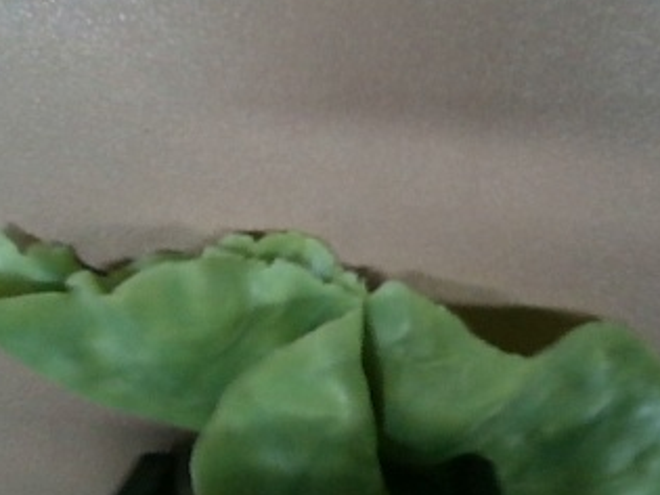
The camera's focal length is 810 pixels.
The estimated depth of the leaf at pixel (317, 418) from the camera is 12.8 centimetres.
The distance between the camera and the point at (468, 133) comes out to 13.5 centimetres.
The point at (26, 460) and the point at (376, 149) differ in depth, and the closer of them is the point at (376, 149).
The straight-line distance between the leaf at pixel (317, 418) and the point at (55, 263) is 5.4 centimetres.
